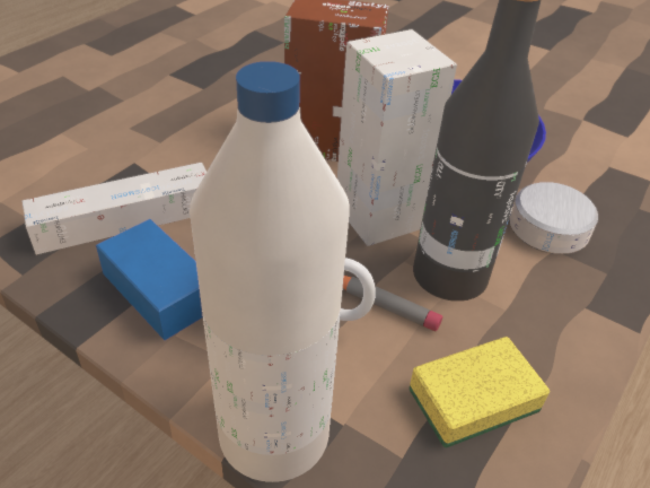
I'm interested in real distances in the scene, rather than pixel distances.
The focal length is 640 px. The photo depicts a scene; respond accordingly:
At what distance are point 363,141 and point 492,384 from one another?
250 millimetres

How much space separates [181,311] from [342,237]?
0.866ft

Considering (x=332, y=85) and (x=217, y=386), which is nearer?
(x=217, y=386)

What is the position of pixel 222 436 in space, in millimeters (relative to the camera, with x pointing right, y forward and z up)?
(-75, 474, -142)

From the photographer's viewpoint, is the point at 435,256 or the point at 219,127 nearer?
the point at 435,256

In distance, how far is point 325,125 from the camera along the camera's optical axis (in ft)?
2.460

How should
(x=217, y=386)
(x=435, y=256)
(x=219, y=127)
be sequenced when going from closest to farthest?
(x=217, y=386), (x=435, y=256), (x=219, y=127)

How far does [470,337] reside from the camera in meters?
0.592

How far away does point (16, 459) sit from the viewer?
1448mm

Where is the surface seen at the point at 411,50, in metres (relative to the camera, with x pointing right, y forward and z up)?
(0.078, 0.581, 0.175)

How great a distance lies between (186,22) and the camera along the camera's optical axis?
3.431 feet

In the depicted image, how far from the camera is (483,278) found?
61.3cm

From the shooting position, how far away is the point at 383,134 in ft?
1.905

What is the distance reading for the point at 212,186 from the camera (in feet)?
1.076

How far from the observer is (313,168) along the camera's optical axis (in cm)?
32.4

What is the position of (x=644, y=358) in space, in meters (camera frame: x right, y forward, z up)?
(0.856, 1.741, -0.306)

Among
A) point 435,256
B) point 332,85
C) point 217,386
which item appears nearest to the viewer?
point 217,386

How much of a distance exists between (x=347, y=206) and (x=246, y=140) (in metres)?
0.072

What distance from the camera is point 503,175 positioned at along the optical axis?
20.57 inches

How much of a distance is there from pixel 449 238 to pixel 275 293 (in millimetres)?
273

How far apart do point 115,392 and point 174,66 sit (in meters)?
0.545

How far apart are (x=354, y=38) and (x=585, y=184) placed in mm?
327
